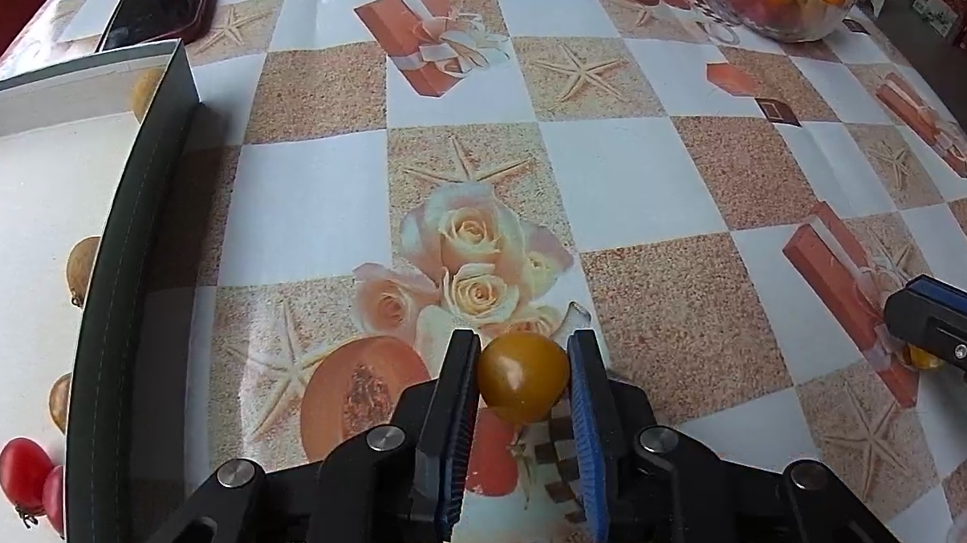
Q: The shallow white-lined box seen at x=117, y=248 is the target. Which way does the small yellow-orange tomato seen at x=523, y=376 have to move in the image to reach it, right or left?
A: Left
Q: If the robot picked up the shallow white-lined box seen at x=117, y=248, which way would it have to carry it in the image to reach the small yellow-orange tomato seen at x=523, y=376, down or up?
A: Down
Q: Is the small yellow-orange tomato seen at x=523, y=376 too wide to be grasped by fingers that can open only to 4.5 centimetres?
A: No
